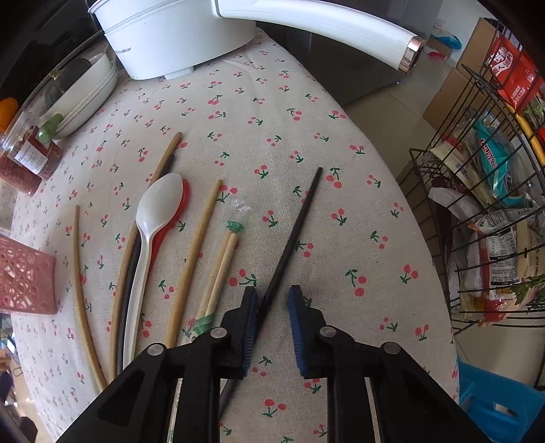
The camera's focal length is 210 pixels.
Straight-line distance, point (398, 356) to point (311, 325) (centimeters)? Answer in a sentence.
The straight-line distance between point (398, 356) and point (311, 325) is 4.2 cm.
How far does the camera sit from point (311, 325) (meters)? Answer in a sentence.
The distance from the camera to point (311, 325) is 0.088 m.
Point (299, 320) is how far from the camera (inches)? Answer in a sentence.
In camera coordinates, point (299, 320) has a depth of 3.6 in.
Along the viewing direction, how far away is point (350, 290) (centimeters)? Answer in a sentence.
Relative to the camera, point (350, 290) sits at a depth of 12.4 cm.
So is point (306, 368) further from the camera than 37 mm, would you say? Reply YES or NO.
YES
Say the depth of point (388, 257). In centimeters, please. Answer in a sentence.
Point (388, 257) is at a depth of 12.7 cm.
